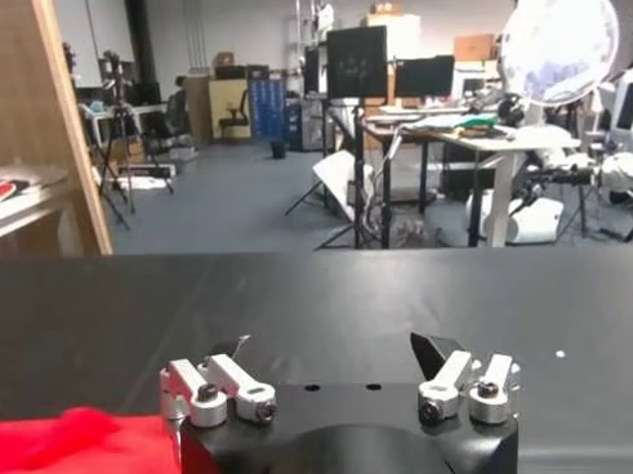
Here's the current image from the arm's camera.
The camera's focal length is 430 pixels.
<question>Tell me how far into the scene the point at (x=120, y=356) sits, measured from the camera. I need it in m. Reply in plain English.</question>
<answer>Looks like 0.380 m.</answer>
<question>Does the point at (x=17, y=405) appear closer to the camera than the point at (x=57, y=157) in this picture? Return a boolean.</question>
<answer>True</answer>
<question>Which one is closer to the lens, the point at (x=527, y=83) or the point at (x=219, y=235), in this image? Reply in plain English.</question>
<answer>The point at (x=527, y=83) is closer to the camera.</answer>
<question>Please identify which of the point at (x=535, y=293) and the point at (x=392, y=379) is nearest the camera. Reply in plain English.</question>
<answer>The point at (x=392, y=379), I think.</answer>
